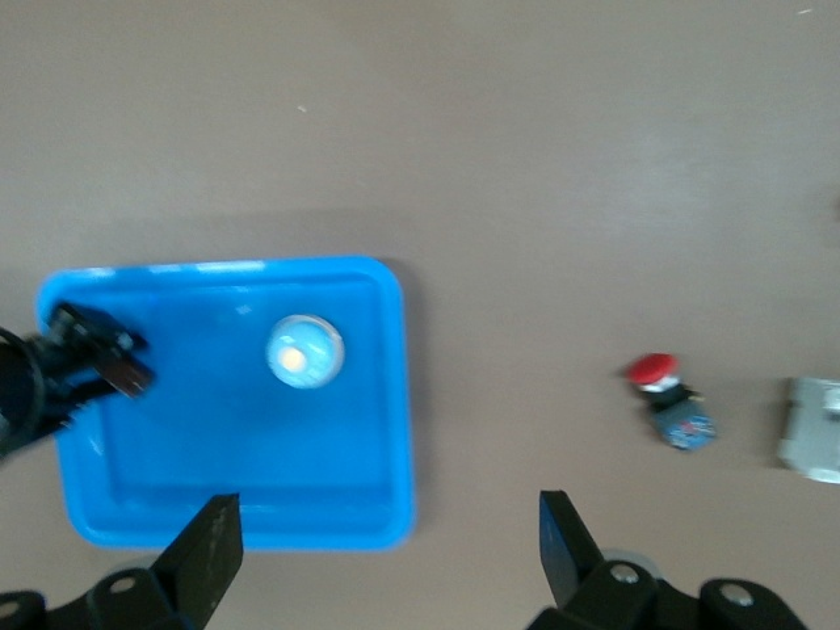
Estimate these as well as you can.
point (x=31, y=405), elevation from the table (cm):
13
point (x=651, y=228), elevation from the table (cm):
0
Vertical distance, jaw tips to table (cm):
29
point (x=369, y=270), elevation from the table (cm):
3
